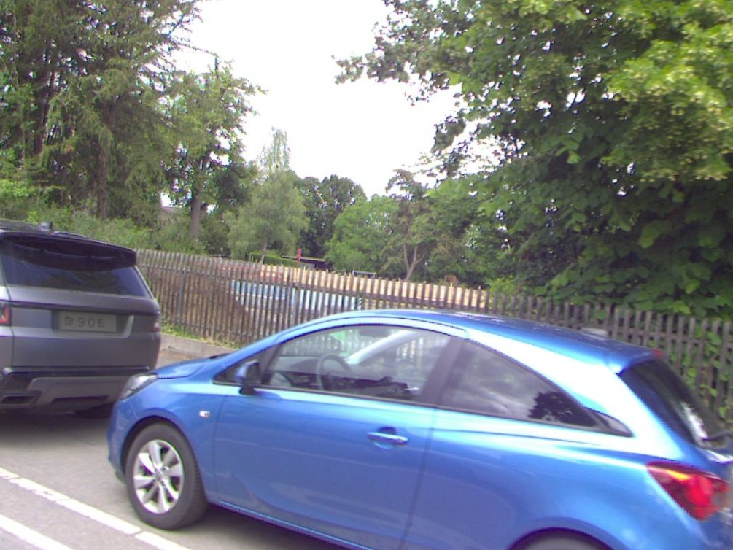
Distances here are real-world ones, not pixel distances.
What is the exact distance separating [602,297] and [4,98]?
15584mm

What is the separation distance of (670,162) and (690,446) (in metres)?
3.17

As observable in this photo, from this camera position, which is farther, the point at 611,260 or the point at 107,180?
the point at 107,180

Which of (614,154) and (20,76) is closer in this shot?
(614,154)

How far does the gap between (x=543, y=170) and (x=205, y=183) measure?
50675mm

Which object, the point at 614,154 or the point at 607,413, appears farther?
the point at 614,154

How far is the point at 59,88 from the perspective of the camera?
71.8 feet

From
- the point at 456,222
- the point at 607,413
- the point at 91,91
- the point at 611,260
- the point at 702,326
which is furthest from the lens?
the point at 91,91

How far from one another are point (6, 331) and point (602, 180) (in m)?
5.56

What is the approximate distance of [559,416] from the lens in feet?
10.1

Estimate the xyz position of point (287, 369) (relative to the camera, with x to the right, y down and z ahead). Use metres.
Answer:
(-0.45, 0.53, 4.22)

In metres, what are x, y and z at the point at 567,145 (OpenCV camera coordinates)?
(1.83, -1.13, 6.47)

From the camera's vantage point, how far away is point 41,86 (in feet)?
72.2

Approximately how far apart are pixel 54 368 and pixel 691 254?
6.15m

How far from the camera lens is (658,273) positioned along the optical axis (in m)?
7.47

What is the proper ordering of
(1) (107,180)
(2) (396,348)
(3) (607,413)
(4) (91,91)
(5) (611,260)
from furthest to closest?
(1) (107,180)
(4) (91,91)
(5) (611,260)
(2) (396,348)
(3) (607,413)

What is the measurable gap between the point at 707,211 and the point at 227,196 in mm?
55976

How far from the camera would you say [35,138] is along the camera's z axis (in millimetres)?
21775

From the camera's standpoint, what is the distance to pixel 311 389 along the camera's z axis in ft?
13.5

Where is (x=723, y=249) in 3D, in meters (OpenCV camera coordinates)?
(3.63, -0.25, 7.14)

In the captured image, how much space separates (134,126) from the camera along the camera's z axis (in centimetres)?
2040

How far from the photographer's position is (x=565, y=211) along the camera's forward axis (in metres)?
7.54

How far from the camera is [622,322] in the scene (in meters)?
7.35
